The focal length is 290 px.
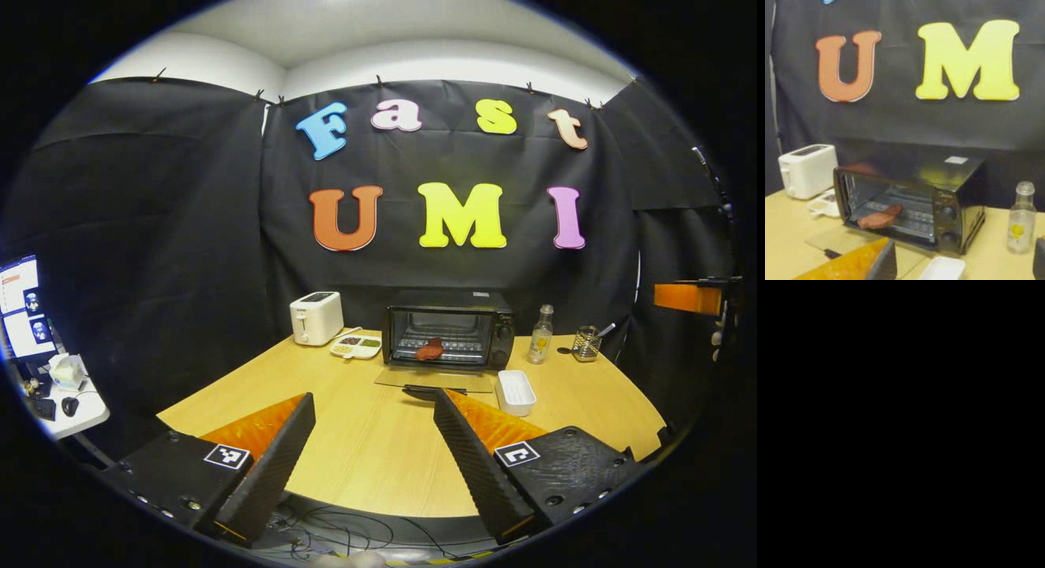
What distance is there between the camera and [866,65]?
3.222ft

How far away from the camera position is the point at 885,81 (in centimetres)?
96.7

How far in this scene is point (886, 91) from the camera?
3.186 ft

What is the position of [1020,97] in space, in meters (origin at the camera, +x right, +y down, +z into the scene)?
(0.341, -0.146, 0.782)

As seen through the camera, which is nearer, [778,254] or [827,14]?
[778,254]

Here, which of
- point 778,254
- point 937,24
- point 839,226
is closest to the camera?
point 778,254

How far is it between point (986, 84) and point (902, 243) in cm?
57.7

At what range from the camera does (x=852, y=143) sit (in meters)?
1.06

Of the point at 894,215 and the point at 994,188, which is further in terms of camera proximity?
the point at 994,188

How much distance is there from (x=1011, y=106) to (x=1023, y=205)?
0.39 metres

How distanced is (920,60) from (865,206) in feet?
1.82

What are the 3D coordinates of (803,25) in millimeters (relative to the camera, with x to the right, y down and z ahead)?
(-431, -508, 1006)

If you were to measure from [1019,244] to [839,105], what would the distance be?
0.83 metres

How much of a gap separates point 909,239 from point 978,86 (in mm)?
549

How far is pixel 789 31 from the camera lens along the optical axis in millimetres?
1015

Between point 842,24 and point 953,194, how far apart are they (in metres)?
0.83

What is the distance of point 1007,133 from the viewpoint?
2.693 feet

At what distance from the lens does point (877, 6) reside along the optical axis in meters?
0.93

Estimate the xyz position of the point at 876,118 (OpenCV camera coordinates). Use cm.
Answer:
(-10.3, -8.6, 100.3)

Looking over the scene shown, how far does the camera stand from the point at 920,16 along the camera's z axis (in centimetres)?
88.7

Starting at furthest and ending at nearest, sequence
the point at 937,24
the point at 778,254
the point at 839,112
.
the point at 839,112
the point at 937,24
the point at 778,254

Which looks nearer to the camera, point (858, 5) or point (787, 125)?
point (858, 5)

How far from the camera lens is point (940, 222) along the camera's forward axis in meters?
0.56
